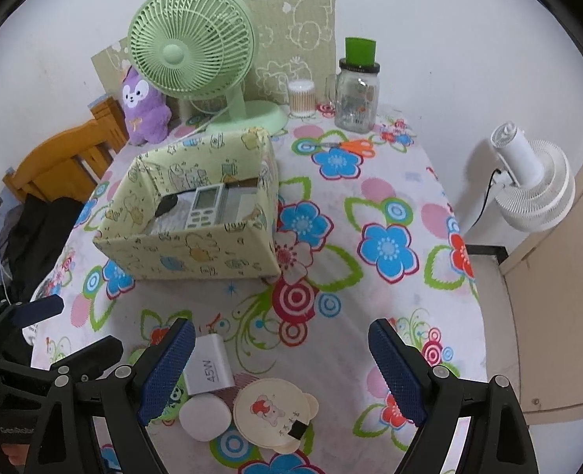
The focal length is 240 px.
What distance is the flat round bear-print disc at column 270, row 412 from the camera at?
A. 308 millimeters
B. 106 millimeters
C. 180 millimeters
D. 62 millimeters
C
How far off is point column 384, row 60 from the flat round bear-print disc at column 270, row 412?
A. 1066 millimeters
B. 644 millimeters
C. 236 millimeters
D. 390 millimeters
B
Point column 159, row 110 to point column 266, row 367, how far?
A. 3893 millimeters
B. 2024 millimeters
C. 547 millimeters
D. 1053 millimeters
C
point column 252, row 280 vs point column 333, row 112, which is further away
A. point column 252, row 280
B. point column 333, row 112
B
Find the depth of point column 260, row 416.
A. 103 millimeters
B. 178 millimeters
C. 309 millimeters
B
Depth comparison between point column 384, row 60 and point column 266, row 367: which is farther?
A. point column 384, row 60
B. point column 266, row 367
A
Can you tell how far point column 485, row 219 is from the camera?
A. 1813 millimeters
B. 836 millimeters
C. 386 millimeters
B
